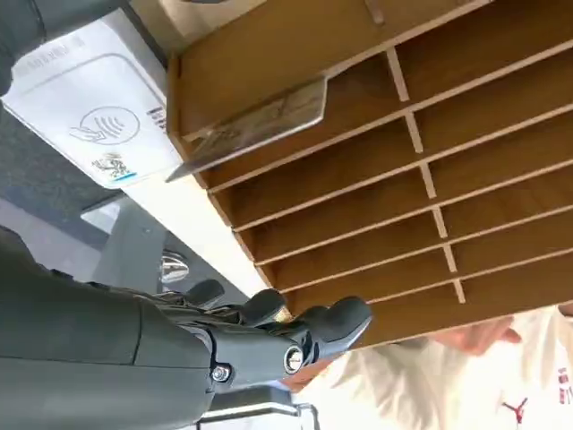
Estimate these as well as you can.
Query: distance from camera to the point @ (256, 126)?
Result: 14.3 centimeters
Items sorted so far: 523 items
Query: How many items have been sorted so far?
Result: 523 items
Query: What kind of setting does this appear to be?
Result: Indoors, beside a wooden compartment rack
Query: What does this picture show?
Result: A dark robotic hand reaches in beside a brown wooden rack of empty compartments, with a white device bearing a contactless symbol nearby and a person in a white top at the edge.
